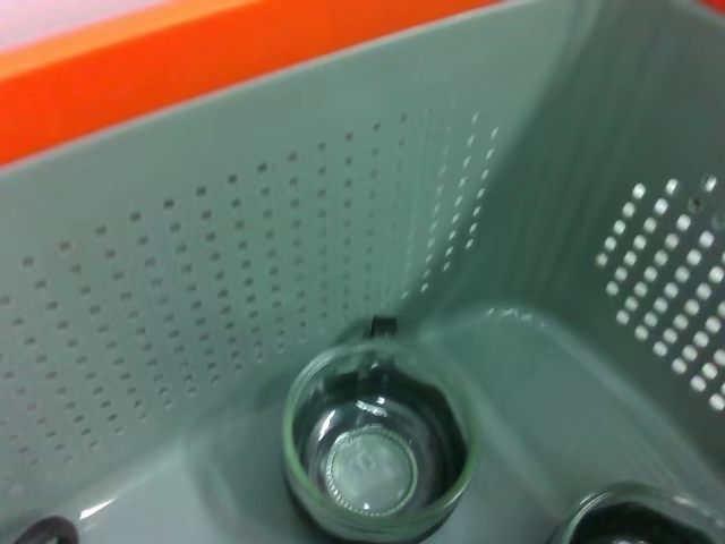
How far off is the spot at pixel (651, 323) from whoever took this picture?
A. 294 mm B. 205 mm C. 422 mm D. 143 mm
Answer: A. 294 mm
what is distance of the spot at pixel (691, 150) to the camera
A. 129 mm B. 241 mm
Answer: B. 241 mm
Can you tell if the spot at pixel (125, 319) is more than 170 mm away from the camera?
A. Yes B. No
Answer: A. Yes
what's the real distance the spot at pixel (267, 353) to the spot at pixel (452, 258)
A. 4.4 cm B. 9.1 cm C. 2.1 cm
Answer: B. 9.1 cm
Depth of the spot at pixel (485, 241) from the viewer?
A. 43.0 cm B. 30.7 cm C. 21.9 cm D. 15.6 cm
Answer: B. 30.7 cm
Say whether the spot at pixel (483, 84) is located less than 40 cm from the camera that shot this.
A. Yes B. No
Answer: A. Yes
